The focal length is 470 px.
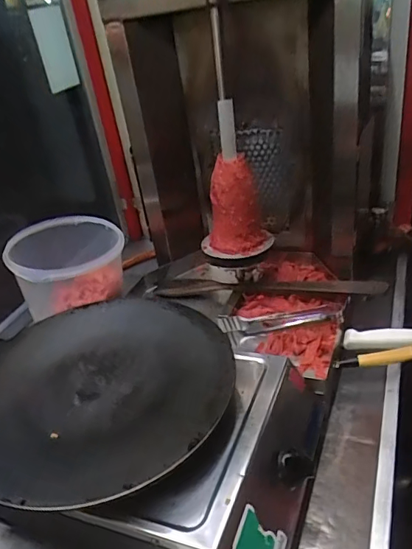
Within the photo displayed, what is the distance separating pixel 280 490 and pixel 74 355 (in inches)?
12.46

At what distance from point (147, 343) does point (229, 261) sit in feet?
0.832

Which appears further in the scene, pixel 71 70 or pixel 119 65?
pixel 71 70

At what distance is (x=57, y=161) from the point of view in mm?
1303

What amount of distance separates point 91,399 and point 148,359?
0.094 metres

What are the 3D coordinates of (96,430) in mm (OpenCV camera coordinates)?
(-125, 179, 532)

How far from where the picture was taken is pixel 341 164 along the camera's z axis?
105.4cm

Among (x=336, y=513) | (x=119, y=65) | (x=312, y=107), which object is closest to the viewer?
(x=336, y=513)

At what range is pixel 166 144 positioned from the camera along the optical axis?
1.020m

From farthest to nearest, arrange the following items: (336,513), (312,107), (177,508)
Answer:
1. (312,107)
2. (336,513)
3. (177,508)

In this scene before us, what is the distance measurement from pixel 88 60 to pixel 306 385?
85.6cm

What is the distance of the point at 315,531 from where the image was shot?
1.800ft

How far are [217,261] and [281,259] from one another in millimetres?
166

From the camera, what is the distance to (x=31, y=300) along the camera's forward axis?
90.0cm

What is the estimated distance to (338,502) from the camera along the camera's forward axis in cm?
56.5

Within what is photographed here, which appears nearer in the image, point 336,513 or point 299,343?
point 336,513

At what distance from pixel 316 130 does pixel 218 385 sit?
2.062ft

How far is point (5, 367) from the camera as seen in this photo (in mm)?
619

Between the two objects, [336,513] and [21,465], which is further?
[336,513]

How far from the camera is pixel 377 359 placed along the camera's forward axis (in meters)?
0.706

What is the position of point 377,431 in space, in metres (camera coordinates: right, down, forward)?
(0.238, 0.218, 0.645)

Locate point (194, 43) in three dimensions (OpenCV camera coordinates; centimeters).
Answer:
(-1.9, -37.0, 79.1)

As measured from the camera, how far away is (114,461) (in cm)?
48.3
